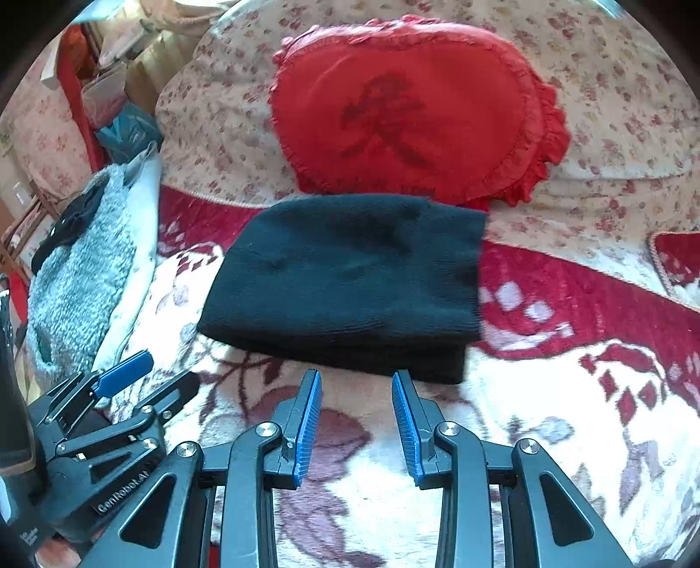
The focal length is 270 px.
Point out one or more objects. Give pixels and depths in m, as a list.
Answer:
- pants (350, 284): 0.189 m
- red pillow (411, 118): 0.256 m

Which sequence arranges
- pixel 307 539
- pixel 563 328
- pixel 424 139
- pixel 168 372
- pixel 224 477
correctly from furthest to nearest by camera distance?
1. pixel 424 139
2. pixel 168 372
3. pixel 563 328
4. pixel 307 539
5. pixel 224 477

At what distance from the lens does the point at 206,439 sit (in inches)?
7.35

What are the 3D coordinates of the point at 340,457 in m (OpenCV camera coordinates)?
(-0.008, 0.100, 0.163)

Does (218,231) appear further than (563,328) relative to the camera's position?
Yes

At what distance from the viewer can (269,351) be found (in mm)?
214

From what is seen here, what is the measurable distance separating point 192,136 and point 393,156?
586mm

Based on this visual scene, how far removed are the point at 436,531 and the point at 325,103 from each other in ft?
1.459

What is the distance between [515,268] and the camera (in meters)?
0.221

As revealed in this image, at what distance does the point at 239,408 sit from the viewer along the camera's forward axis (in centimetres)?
19.7

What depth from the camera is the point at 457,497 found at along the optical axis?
47 mm

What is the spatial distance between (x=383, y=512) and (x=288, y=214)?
24.5 centimetres

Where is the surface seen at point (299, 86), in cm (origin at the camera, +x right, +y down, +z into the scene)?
(-7.2, -30.8, 27.1)

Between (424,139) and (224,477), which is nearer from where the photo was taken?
(224,477)

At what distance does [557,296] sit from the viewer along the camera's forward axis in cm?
18.7

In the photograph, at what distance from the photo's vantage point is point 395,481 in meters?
0.147

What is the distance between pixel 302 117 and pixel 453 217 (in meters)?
0.268

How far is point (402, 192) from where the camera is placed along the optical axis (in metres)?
0.331
